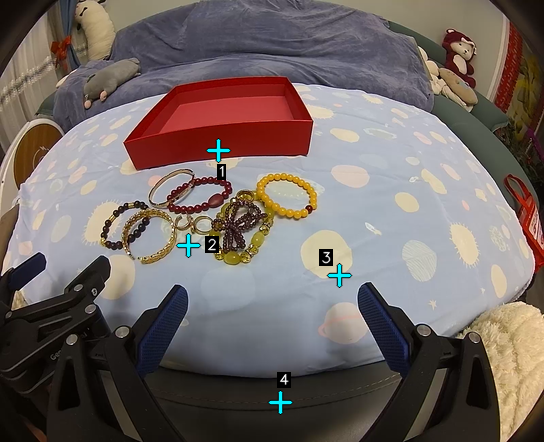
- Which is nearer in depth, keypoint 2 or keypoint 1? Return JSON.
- {"result": "keypoint 2"}
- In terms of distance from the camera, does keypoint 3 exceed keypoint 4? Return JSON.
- {"result": true}
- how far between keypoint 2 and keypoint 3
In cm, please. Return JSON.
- {"result_cm": 13.6}
